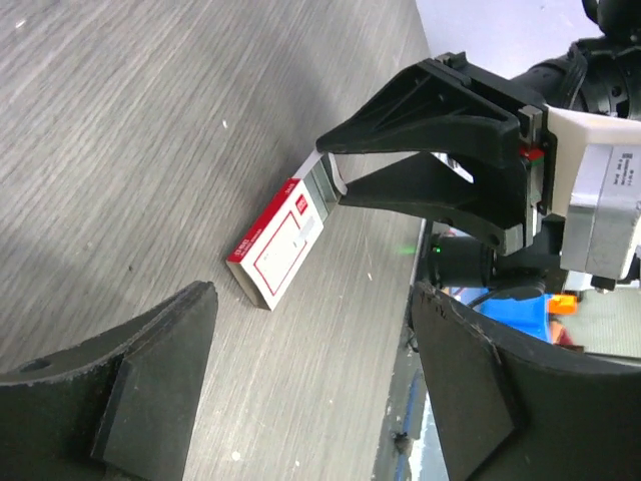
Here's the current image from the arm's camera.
finger-to-box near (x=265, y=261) gap ... 6.5 centimetres.
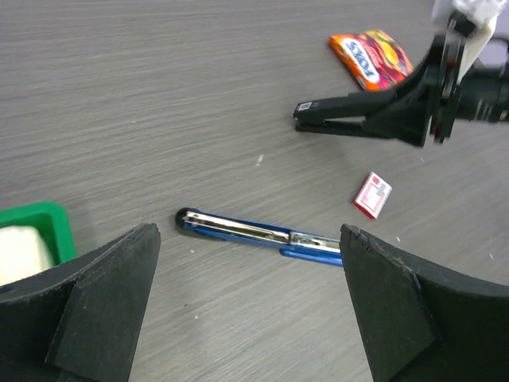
finger-to-white-and-red box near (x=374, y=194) gap ... 36.9 centimetres.
